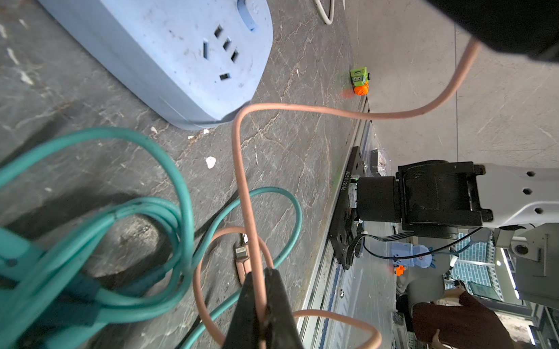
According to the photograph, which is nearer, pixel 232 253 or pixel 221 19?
pixel 221 19

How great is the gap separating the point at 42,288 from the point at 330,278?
10.81 inches

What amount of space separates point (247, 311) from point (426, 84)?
1.963 feet

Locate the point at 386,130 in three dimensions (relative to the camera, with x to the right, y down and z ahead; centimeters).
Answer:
(27.8, -11.1, 61.4)

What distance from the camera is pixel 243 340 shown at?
0.222 feet

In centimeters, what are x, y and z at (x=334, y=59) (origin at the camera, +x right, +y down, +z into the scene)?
(8.7, -17.3, 36.1)

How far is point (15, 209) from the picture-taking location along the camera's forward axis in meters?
0.063

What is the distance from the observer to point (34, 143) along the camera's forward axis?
6.6 cm

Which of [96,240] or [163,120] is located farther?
[163,120]

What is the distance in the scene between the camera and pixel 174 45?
0.077 m

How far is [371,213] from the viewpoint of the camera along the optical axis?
33.7 centimetres

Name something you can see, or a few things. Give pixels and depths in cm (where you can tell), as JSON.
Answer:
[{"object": "pink cable", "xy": [240, 177]}, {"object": "blue power strip", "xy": [150, 53], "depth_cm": 7.0}]

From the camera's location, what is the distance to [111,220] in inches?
2.81

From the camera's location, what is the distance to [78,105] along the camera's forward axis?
76 millimetres

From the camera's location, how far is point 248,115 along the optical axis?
0.163m

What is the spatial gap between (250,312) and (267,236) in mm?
100

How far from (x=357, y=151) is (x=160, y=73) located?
1.239ft

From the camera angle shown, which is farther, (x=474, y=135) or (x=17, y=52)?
(x=474, y=135)
